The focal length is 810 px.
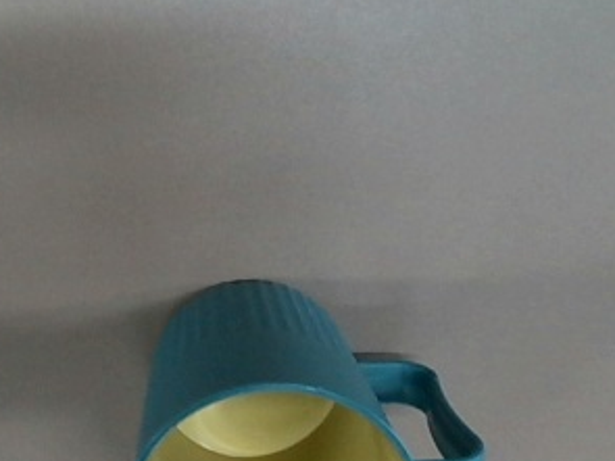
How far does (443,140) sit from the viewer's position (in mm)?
294

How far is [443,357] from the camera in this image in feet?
1.035

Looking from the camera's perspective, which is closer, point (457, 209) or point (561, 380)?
point (457, 209)

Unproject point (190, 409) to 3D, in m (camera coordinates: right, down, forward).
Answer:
(-0.031, 0.048, 0.211)

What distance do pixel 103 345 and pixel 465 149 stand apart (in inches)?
5.86

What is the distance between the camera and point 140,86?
274 millimetres

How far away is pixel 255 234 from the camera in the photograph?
0.293 meters

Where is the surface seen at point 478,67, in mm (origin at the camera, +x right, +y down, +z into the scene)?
(56, -54, 289)

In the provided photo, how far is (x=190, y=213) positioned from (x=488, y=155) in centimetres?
10.7

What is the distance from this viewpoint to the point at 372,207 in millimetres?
296

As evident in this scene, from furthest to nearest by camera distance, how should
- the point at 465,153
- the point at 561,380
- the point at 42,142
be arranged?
the point at 561,380 > the point at 465,153 > the point at 42,142

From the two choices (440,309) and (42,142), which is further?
(440,309)

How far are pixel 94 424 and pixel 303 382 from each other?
0.124m

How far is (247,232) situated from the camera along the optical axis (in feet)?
0.959

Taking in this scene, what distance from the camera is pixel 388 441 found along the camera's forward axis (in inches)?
9.15

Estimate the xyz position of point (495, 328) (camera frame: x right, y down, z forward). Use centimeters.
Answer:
(7.0, 3.8, 31.5)

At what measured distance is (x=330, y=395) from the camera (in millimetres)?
217

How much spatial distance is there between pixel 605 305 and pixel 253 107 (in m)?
0.153

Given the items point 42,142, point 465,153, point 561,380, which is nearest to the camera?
point 42,142

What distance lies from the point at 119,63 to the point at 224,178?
5.2cm

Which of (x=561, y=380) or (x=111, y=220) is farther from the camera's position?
(x=561, y=380)

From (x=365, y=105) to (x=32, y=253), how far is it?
0.128 meters

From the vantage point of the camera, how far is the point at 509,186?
30.1 cm
